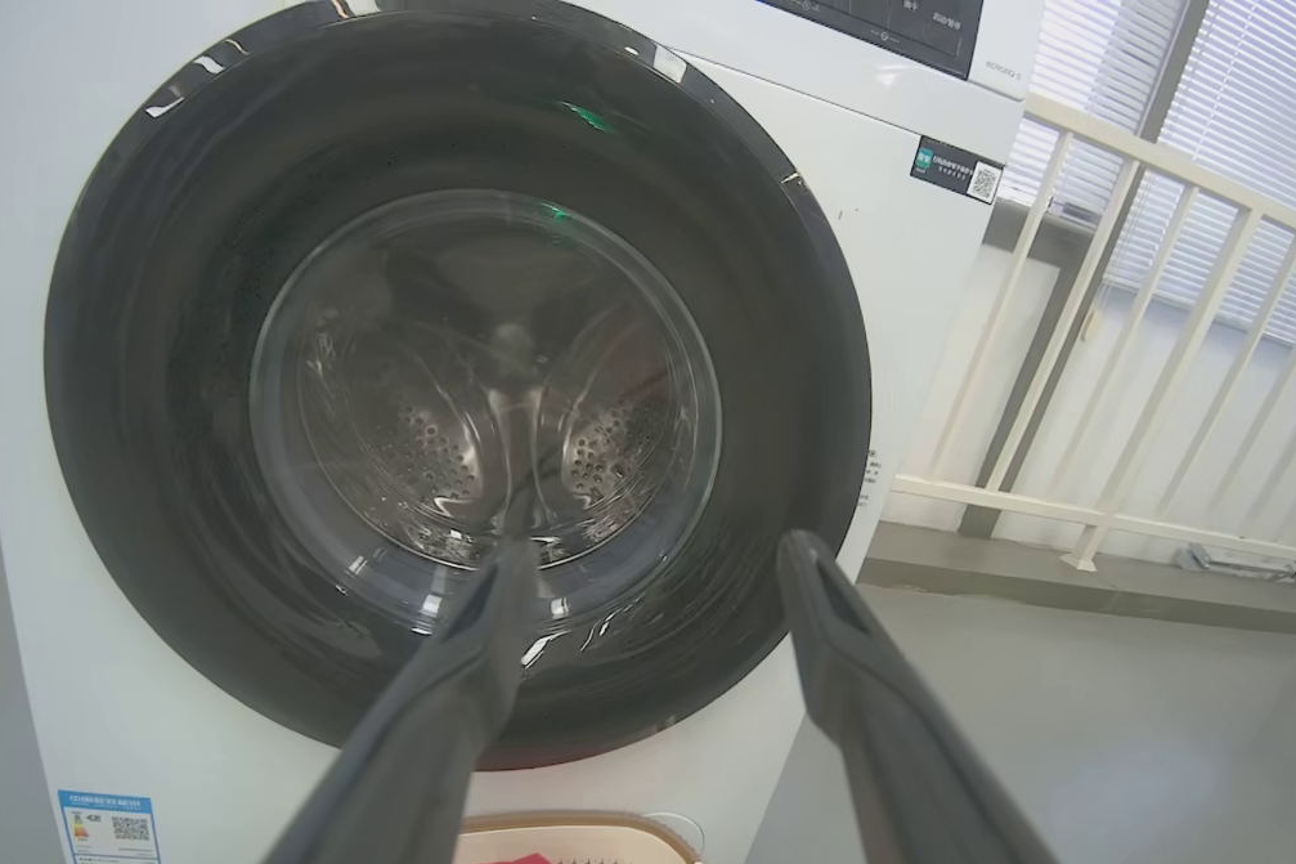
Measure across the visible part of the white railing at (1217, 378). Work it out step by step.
Real size ≈ 92.6 cm
Edges: (1153, 535), (1289, 207)
Size in pixels = √((1289 − 1153)² + (535 − 207)²) = 355 px
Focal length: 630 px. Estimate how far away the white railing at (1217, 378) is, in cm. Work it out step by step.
Depth = focal length × real size / size in pixels = 630 × 92.6 / 355 = 164.3 cm
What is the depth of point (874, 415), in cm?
46.5
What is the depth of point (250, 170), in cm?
31.5
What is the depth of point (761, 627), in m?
0.459
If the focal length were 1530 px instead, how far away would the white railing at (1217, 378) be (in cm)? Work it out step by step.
Depth = focal length × real size / size in pixels = 1530 × 92.6 / 355 = 399.1 cm
